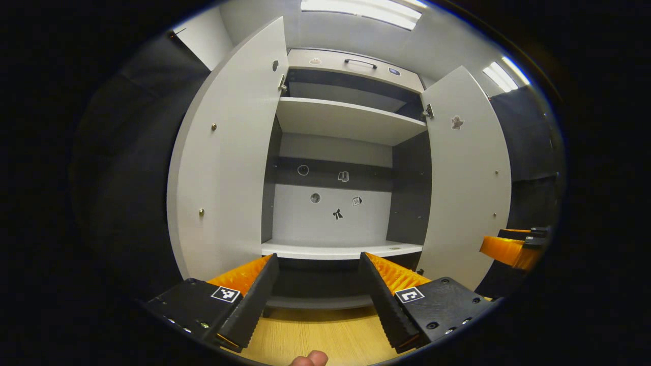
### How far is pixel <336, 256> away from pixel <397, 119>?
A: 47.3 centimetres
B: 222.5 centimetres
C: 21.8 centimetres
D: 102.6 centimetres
A: 47.3 centimetres

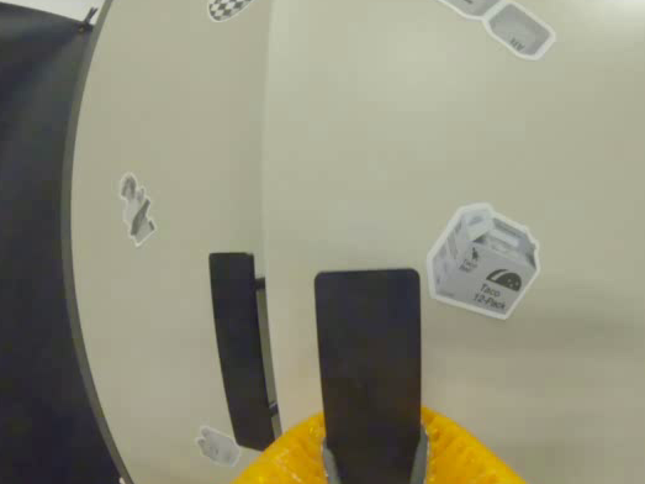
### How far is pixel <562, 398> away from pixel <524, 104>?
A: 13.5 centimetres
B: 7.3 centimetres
A: 13.5 centimetres

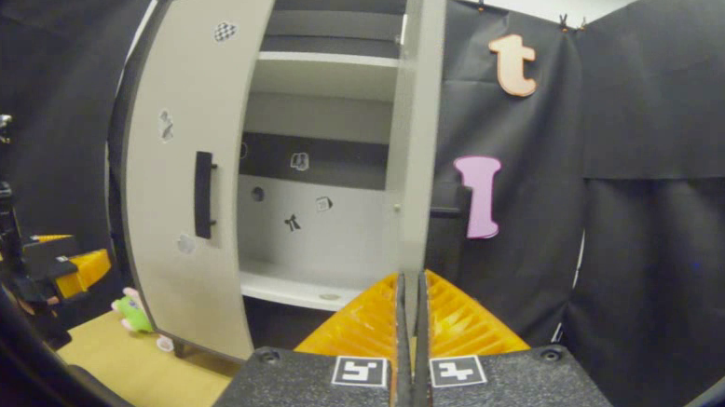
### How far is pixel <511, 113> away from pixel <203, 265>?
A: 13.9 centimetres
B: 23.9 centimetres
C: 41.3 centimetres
C: 41.3 centimetres

